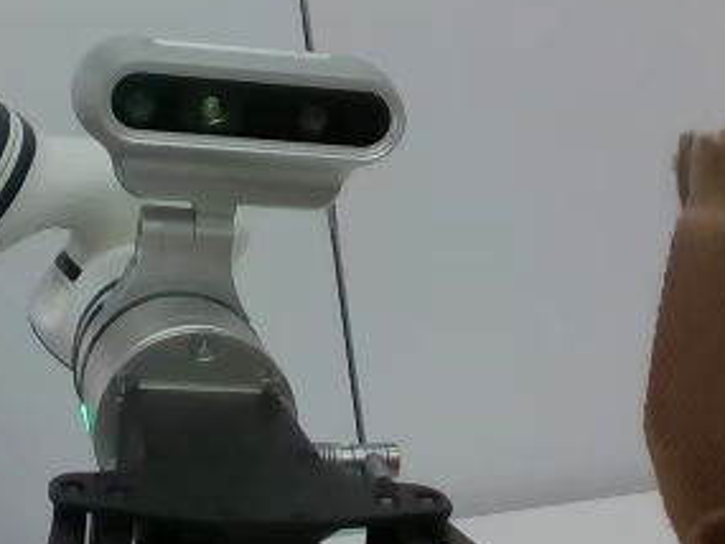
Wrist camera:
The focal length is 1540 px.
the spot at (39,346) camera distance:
0.815 meters
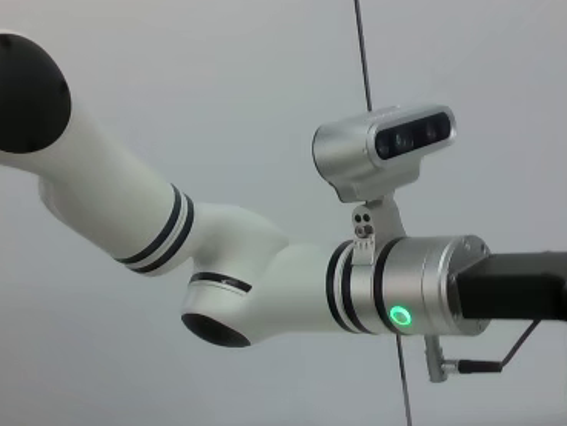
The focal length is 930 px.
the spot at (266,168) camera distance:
0.831 meters
